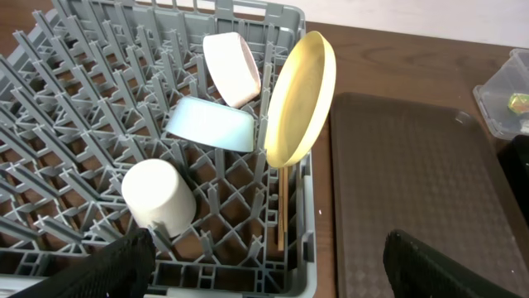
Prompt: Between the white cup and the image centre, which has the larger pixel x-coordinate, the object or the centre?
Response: the centre

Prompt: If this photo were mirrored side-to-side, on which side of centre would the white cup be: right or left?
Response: right

